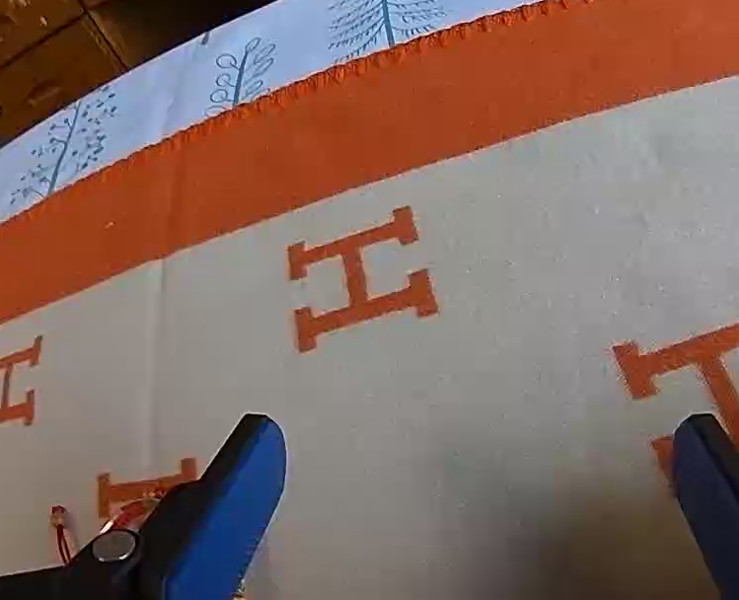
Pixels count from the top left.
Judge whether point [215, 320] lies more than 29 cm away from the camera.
No
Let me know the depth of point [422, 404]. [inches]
Approx. 6.5 in
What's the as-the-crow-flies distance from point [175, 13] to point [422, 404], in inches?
Approx. 38.1 in
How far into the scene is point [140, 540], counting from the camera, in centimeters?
Approx. 8.2 cm
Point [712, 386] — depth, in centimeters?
Approx. 13.5 cm
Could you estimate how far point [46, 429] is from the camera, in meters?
Approx. 0.216 m
